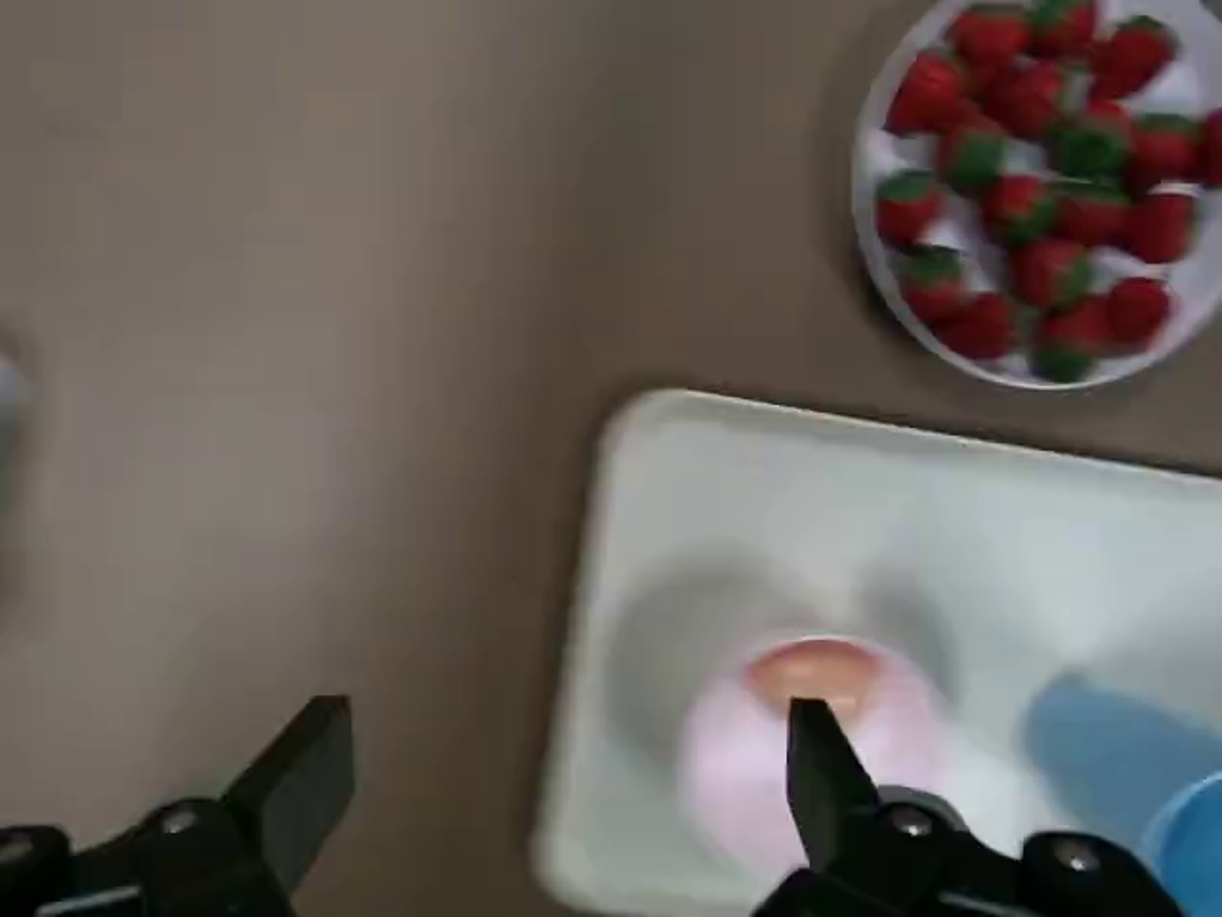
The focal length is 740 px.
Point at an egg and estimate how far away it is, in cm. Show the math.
Location: (818, 673)
Edge pixels: (745, 673), (877, 681)
Span in pixels = √((877 - 745)² + (681 - 673)²) = 132 px
Actual span ≈ 6.3 cm
Distance = focal length · actual span / span in pixels = 740 · 6.3 / 132 = 35.3 cm
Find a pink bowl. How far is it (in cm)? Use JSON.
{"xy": [764, 763], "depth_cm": 36.0}
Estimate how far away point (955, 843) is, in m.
0.093
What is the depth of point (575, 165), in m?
0.329
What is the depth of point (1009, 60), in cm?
33.7
